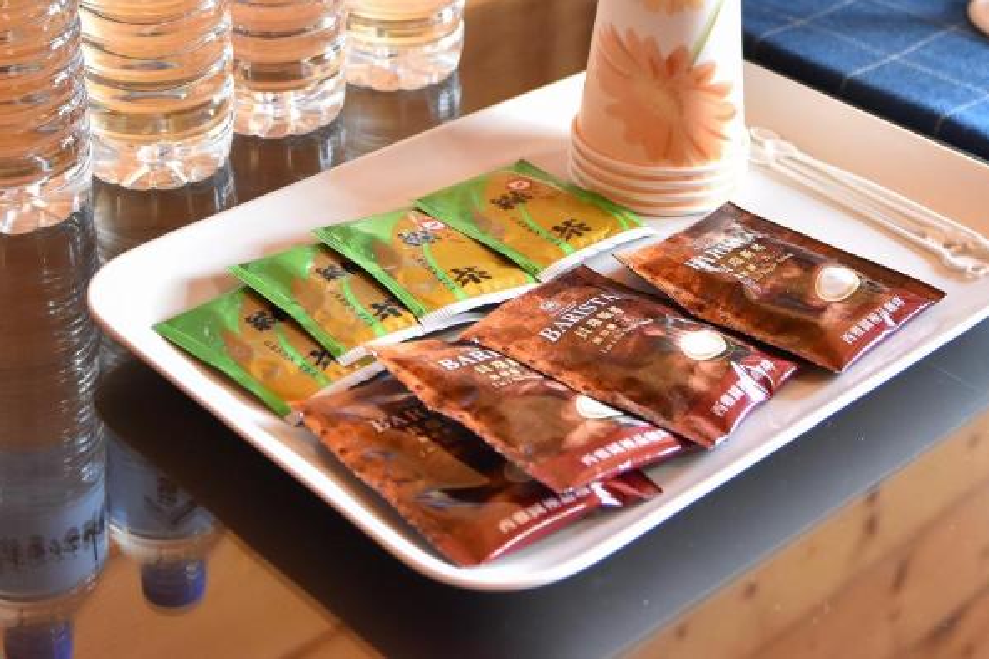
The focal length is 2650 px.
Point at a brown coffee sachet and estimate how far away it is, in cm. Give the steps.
Location: (450, 472)
Edges: (303, 415), (656, 494)
Span in the image = sqrt((656 - 303)**2 + (494 - 415)**2) = 362 px
Real span ~ 11.8 cm
Distance = focal length * real span / span in the image = 2650 * 11.8 / 362 = 86.4 cm
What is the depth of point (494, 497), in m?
0.859
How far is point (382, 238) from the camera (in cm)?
99.2
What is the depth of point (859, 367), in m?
0.943
